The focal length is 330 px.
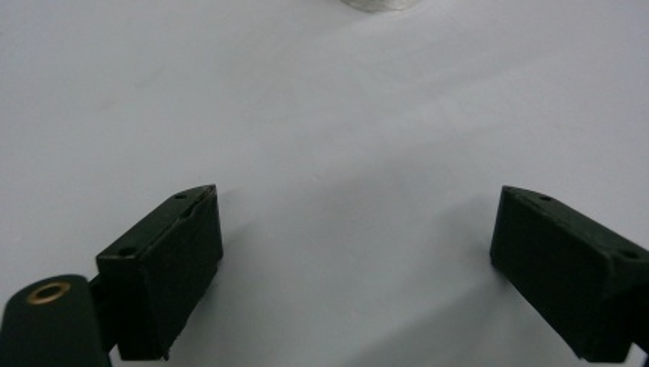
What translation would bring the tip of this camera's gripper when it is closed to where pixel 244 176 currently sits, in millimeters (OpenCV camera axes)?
(-38, -10, 4)

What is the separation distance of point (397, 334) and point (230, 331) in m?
0.05

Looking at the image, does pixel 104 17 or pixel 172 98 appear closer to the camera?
pixel 172 98

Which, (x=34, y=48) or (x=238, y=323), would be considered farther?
(x=34, y=48)

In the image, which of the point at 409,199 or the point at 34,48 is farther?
the point at 34,48

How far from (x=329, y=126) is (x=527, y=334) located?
92 mm

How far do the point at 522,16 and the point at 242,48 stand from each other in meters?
0.13

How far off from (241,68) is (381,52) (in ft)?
0.20

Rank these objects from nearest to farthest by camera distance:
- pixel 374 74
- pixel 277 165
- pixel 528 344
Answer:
pixel 528 344 → pixel 277 165 → pixel 374 74

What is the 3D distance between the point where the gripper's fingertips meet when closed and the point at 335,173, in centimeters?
1.3

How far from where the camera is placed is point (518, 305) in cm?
9.7

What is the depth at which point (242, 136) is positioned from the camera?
126mm

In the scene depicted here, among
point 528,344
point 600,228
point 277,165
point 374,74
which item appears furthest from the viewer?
point 374,74

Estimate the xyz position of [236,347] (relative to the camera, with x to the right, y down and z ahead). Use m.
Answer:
(-0.025, 0.046, 0.092)

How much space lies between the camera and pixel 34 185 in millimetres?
117

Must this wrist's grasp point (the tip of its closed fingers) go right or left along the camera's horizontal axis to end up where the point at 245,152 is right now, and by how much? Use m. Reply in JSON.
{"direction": "left", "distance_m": 0.039}

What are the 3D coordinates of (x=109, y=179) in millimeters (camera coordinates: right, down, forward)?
(-77, -2, 118)

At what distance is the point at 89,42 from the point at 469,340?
0.636ft

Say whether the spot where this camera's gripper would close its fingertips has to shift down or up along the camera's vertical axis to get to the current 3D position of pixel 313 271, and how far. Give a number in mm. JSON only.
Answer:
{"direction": "down", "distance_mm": 19}

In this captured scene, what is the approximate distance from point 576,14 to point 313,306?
0.592ft

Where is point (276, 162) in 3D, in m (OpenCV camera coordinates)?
(-0.018, -0.008, 0.121)

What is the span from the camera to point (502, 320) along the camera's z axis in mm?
95

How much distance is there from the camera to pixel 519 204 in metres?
0.08

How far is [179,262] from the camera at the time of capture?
0.235 ft

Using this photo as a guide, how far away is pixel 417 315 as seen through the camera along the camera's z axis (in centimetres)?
9.6

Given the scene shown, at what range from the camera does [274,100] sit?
0.13 m

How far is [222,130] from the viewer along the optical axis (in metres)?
0.13
